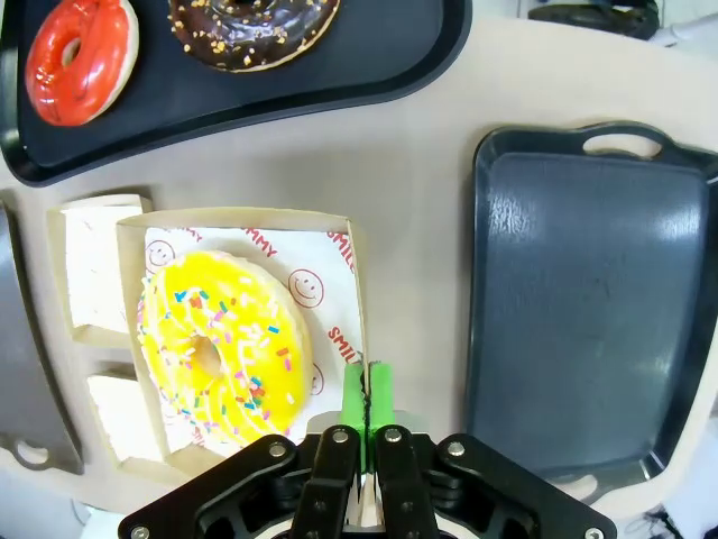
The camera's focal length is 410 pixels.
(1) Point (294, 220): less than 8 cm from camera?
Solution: no
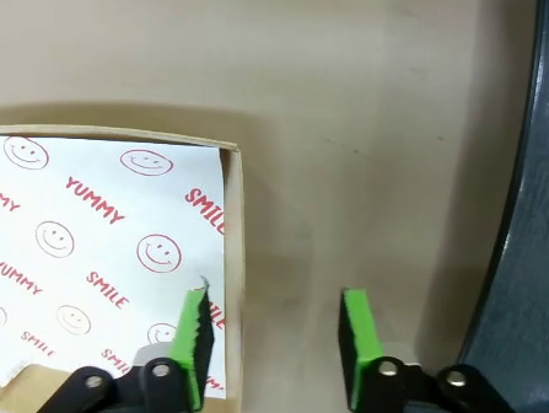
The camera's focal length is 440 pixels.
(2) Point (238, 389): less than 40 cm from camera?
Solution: yes
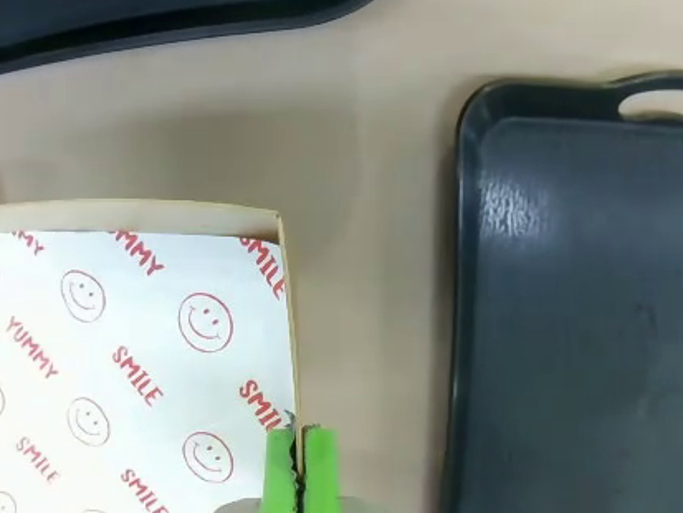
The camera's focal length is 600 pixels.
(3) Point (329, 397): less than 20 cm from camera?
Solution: no
